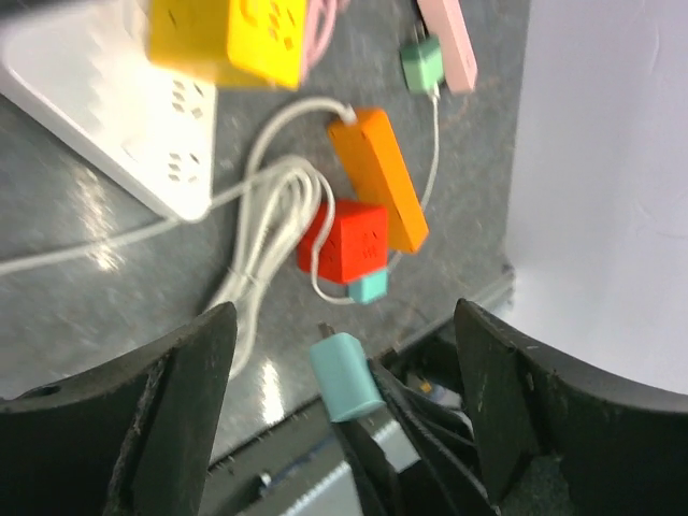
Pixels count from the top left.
Camera's-eye view: which sideways move, left or right, would carry the gripper clear of the white power strip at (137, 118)? right
To bring the yellow cube adapter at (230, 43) and the gripper together by moving only the gripper, which way should it go in the camera view: left or right? left
Which side edge of the image is the white power strip not nearer to than the red cube-shaped socket block at (355, 249), right or left? right
Suppose a laser rangefinder on the camera measures both. Which reflection returns sooner, the red cube-shaped socket block at (355, 249) or the yellow cube adapter? the yellow cube adapter
If the yellow cube adapter's image x-coordinate (increasing rightward) were mistakenly reported using the red cube-shaped socket block at (355, 249)'s, would the value be too large or too small? too large
If the only one of the yellow cube adapter and the red cube-shaped socket block at (355, 249) left unmoved is the one nearest the lens, is the red cube-shaped socket block at (355, 249) left unmoved? no
